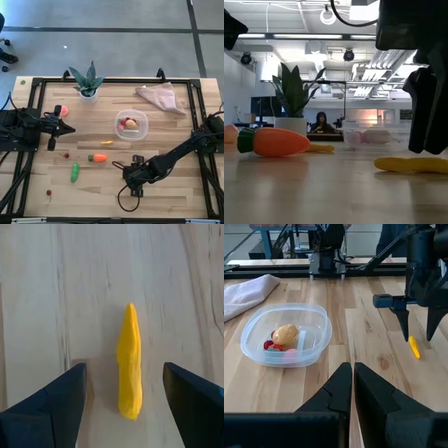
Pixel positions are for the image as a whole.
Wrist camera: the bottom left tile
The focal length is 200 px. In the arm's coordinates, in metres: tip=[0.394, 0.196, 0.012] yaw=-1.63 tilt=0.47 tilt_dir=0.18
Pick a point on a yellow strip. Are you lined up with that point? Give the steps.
Yellow strip: at (129, 364)
Going straight down, the gripper lands at: (126, 370)
Offset right in the picture ≈ 0.002 m
Offset up in the picture ≈ 0.004 m
Picture right, in the arm's axes = (cos(yaw), sin(yaw)) = (cos(-1.63), sin(-1.63)) = (-0.059, -0.998)
Picture up, in the arm's axes = (-sin(yaw), cos(yaw)) = (0.998, -0.059)
Move = offset right × picture right + offset up × picture up = 0.002 × (-0.059, -0.998) + 0.004 × (0.998, -0.059) = (0.004, -0.002) m
Target = tip + move = (0.394, 0.196) + (0.004, -0.002) = (0.398, 0.194) m
Length of the move = √(0.004² + (-0.002)²) = 0.004 m
Lined up (within 0.02 m)? 0.004 < 0.02, so yes
